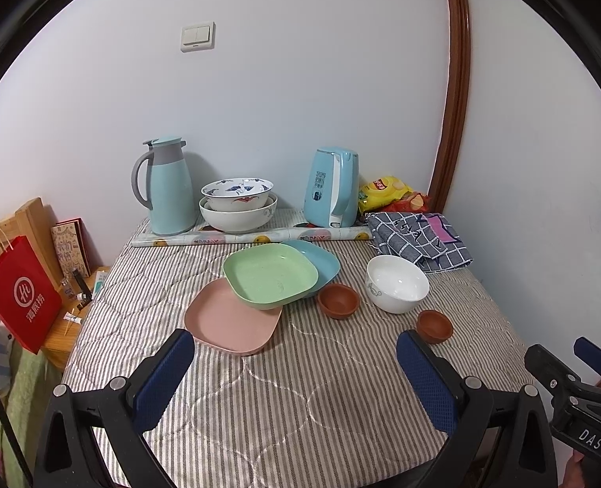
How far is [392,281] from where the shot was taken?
1.460ft

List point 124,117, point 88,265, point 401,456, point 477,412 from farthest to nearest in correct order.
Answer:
1. point 88,265
2. point 124,117
3. point 401,456
4. point 477,412

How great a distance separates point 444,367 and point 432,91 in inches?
33.94

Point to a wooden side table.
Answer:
[62,339]

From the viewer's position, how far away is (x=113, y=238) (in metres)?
0.650

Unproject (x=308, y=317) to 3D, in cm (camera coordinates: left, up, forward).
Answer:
(-1.4, -12.1, 38.4)

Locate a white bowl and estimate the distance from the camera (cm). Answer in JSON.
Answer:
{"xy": [397, 282], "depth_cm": 44.2}

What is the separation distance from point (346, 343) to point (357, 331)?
0.031m

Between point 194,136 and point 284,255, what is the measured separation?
430mm

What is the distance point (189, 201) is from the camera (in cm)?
56.3

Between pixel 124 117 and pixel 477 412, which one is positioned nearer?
pixel 477 412

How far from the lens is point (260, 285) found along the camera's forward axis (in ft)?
1.305

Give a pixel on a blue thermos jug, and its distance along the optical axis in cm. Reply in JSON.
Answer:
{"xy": [168, 185], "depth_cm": 49.8}

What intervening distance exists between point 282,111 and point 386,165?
369mm

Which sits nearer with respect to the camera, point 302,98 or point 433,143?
point 302,98

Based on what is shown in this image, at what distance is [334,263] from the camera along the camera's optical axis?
1.549 feet

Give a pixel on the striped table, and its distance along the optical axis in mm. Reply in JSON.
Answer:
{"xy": [300, 402], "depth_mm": 259}

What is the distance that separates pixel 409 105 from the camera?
0.624m

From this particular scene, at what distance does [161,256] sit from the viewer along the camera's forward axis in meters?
0.486

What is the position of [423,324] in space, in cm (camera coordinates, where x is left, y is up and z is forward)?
(-21.3, -13.6, 36.3)

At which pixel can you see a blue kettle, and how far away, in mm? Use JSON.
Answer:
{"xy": [334, 193], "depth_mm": 564}

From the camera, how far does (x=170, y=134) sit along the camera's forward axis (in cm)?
55.0

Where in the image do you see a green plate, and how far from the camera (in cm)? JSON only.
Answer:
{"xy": [271, 274], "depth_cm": 41.7}
